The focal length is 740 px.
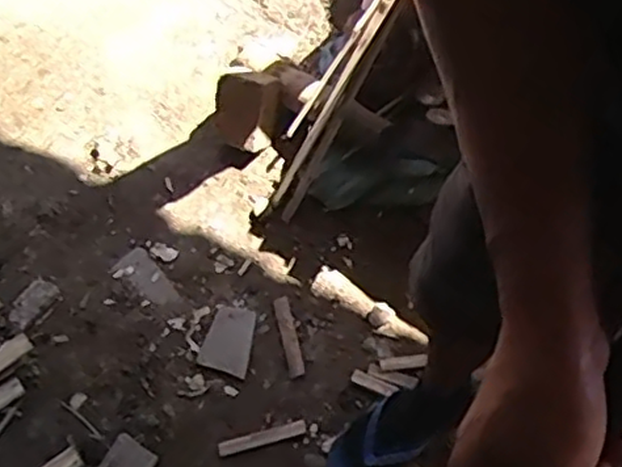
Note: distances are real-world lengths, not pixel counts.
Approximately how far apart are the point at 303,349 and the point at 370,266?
0.20 metres

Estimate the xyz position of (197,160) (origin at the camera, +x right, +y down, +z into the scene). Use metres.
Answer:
(-0.232, -0.149, 1.502)

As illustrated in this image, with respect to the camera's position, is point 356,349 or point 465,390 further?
point 356,349

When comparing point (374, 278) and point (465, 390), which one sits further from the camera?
point (374, 278)

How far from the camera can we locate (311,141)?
4.507 ft

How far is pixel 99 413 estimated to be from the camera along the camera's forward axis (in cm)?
126.5

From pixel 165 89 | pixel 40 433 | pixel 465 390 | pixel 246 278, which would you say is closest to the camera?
pixel 465 390

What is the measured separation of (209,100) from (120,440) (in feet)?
2.41

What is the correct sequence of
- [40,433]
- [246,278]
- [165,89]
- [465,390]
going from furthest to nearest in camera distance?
[165,89], [246,278], [40,433], [465,390]

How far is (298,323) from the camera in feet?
4.31

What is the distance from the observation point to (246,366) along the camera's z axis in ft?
4.19

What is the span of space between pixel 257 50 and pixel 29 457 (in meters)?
0.96

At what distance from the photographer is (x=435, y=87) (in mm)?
1403

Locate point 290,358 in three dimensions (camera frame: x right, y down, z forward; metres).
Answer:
(-0.035, 0.214, 1.281)

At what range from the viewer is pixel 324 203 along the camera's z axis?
141.4cm

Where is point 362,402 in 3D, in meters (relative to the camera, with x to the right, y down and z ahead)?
(0.084, 0.276, 1.232)

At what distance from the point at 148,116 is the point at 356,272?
581 mm

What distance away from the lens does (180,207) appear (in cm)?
145.4

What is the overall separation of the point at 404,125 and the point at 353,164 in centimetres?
11.9

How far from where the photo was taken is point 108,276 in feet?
4.62

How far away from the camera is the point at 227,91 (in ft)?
4.91

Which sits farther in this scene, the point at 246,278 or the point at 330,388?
the point at 246,278

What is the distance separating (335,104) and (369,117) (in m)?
0.07
